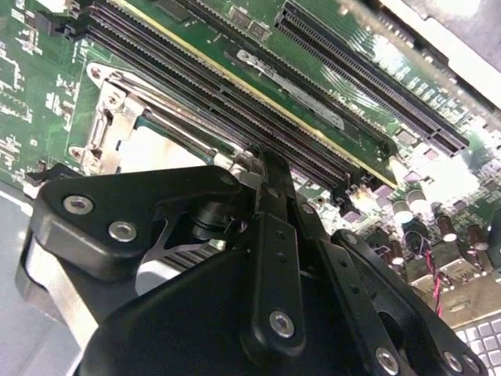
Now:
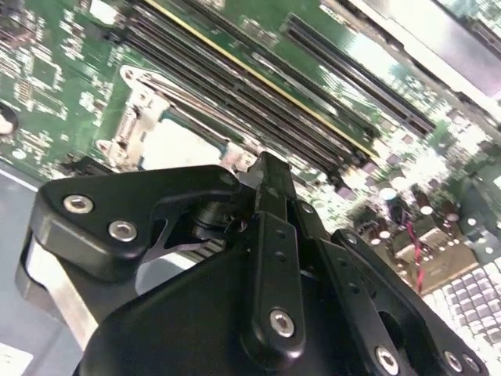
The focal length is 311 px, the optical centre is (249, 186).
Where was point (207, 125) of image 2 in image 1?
[189, 134]
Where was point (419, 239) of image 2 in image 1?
[440, 268]
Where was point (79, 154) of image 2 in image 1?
[51, 161]
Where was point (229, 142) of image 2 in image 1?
[217, 153]
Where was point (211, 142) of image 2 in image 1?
[196, 153]
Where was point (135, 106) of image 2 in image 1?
[105, 110]
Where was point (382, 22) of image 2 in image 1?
[412, 20]
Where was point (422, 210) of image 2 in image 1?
[445, 238]
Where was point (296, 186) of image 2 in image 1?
hidden
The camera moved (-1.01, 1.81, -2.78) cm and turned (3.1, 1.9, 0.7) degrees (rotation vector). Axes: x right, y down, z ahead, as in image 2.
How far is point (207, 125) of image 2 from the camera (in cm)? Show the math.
Match in image 1: (189, 134)
Lens distortion: small
Corrected for the turn = (189, 134) rotated by (-3.1, -1.9, -0.7) degrees = (178, 152)
Shift in x = 178 − 207 = -29 px
Pixels from centre = 178 − 249 = -71 px
Depth = (focal length × move right − pixels from centre × move ahead) ÷ shift = (311 × (-1.01) − (-71) × (-2.78)) ÷ (-29) = (-314.11 − 197.38) ÷ (-29) = -511.49 ÷ (-29) = 17.6 cm
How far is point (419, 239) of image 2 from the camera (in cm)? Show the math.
Match in image 1: (440, 268)
Lens distortion: small
Corrected for the turn = (440, 268) rotated by (-3.1, -1.9, -0.7) degrees = (430, 282)
Shift in y = 282 − 239 = 43 px
Pixels from centre = 282 − 186 = 96 px
Depth = (focal length × move down − pixels from centre × move ahead) ÷ shift = (311 × 1.81 − 96 × (-2.78)) ÷ 43 = (562.91 − (-266.88)) ÷ 43 = 829.79 ÷ 43 = 19.3 cm
